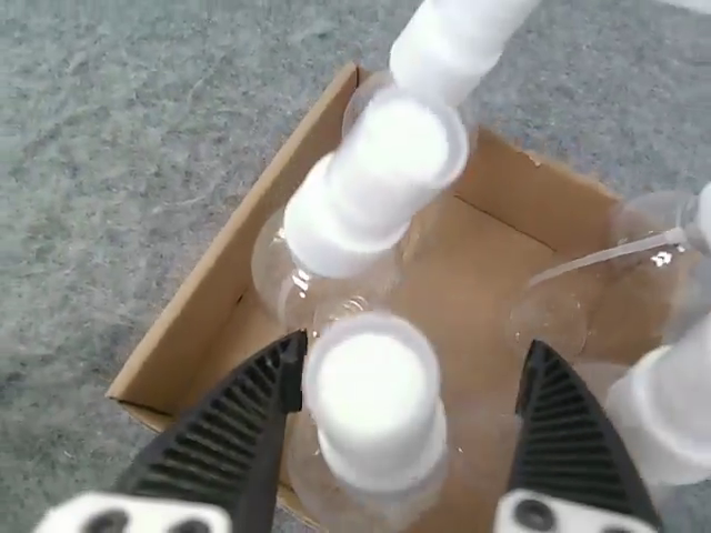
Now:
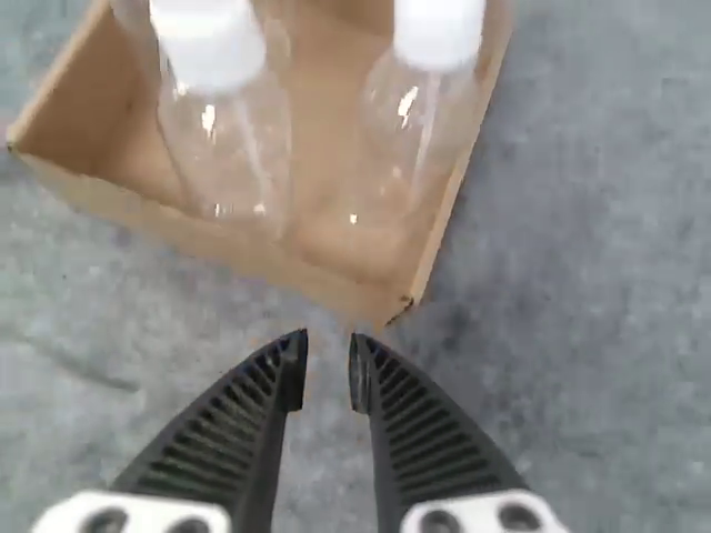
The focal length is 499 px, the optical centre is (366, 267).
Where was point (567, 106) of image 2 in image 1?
out of view
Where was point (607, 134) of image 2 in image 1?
out of view
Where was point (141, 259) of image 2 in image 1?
hidden
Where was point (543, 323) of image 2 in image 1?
out of view
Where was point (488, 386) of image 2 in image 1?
out of view
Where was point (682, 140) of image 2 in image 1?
out of view
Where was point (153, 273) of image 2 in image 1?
hidden
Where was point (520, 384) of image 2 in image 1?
out of view
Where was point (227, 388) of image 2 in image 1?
on the gripper
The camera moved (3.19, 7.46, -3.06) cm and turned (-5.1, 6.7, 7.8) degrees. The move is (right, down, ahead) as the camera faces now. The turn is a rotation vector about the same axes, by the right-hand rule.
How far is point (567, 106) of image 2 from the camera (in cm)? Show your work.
Same point in image 1: out of view, so can't triangulate
Depth ≈ 29.3 cm
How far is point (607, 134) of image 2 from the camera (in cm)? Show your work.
Same point in image 1: out of view, so can't triangulate
Depth ≈ 29.0 cm
